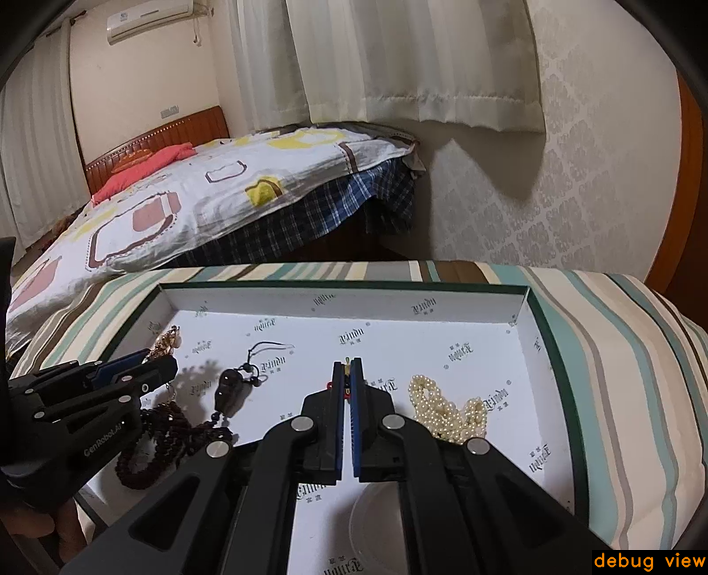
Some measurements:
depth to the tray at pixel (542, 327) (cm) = 13.5
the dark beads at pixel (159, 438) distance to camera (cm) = 12.9
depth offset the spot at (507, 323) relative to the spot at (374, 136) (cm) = -52.7
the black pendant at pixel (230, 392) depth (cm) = 15.7
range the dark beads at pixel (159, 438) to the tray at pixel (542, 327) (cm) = 25.4
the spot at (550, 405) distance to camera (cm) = 11.1
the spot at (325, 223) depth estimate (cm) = 65.6
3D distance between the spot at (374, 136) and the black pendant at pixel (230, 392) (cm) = 79.9
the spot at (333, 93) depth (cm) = 70.1
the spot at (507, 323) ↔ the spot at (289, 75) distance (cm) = 118.1
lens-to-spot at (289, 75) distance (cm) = 79.6
